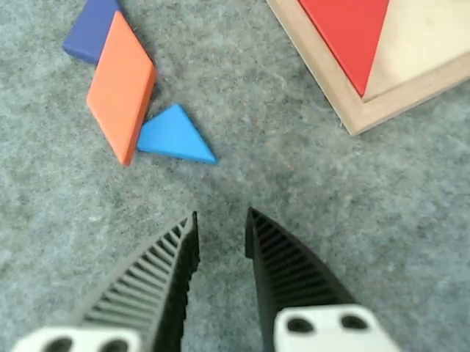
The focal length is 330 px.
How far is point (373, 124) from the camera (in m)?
0.15
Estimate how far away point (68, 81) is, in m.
0.17
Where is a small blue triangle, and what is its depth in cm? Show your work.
Pixel: (170, 135)
Edges: (176, 157), (184, 113)
Size in the image = √((184 − 176)² + (157 − 113)²) = 45 px
True size ≈ 2.1 cm
Depth = focal length × true size / size in the image = 330 × 2.1 / 45 = 15.4 cm
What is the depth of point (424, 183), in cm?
15.0
